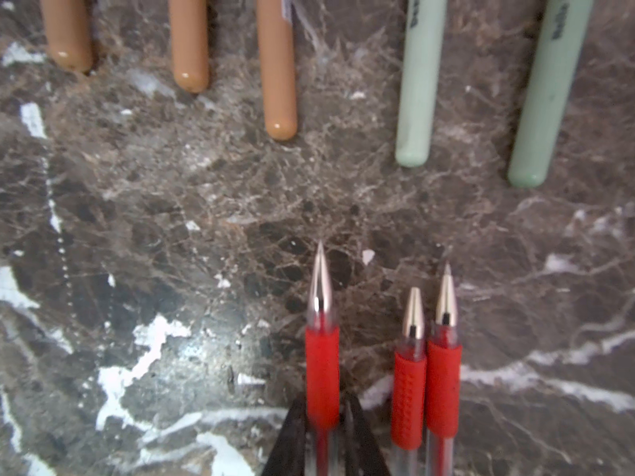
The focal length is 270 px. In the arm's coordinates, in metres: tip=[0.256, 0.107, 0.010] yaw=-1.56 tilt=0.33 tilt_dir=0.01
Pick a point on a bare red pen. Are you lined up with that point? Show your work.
Bare red pen: pixel (322, 333)
Spot straight below the gripper: (337, 393)
Gap right in the picture ≈ -0.006 m
Gap up in the picture ≈ 0.025 m
Picture right, in the arm's axes = (cos(yaw), sin(yaw)) = (cos(-1.56), sin(-1.56)) = (0.011, -1.000)
Picture up, in the arm's axes = (-sin(yaw), cos(yaw)) = (1.000, 0.011)
Move = gap right · picture right + gap up · picture up = -0.006 · (0.011, -1.000) + 0.025 · (1.000, 0.011) = (0.025, 0.006) m
Goal = tip + move = (0.256, 0.107) + (0.025, 0.006) = (0.281, 0.113) m
Distance to move = √(0.025² + 0.006²) = 0.026 m
Lined up (within 0.02 m)? 0.026 ≥ 0.02, so no
